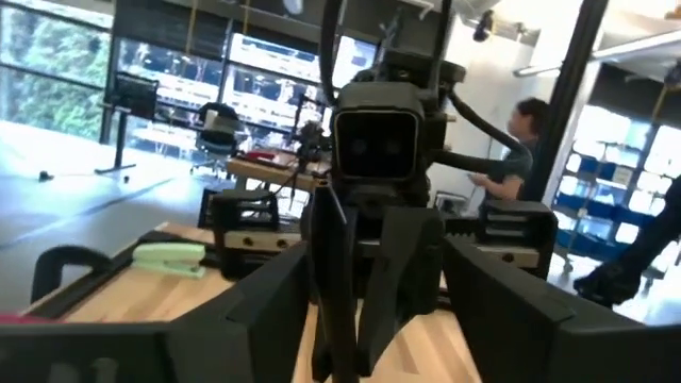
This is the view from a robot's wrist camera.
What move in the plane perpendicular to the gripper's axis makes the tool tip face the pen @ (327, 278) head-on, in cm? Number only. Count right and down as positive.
-1.5, 0.2
